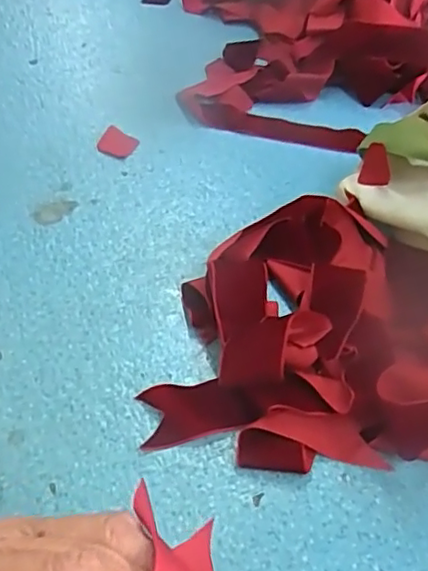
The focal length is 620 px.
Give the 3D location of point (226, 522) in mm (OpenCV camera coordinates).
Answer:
(7, 128, 337)

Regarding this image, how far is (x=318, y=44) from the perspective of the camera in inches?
26.29

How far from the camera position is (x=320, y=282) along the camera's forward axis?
43.4 cm

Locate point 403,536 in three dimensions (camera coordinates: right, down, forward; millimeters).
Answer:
(104, 137, 334)

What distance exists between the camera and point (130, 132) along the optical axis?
1.926 ft

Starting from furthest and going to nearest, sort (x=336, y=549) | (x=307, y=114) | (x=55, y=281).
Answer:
(x=307, y=114) → (x=55, y=281) → (x=336, y=549)

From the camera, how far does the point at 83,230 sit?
0.49 meters

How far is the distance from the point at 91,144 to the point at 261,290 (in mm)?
249

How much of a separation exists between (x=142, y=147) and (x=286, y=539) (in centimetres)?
37.1

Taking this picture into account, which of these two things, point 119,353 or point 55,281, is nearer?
point 119,353

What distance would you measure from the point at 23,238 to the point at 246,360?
20.9cm

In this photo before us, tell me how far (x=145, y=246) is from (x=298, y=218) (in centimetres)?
12.0

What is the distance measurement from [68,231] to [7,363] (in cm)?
12.8

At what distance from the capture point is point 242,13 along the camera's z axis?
766mm

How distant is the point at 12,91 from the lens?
0.62 metres

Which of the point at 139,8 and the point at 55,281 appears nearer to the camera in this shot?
the point at 55,281

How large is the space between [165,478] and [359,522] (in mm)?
110

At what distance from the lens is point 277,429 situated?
362mm

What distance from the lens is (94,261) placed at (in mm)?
466

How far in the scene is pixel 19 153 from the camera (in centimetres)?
55.7

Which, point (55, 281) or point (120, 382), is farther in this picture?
point (55, 281)

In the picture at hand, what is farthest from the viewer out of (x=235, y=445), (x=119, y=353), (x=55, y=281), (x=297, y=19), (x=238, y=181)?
(x=297, y=19)

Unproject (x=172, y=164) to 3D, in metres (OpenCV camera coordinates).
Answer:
(-0.037, -0.109, 0.555)
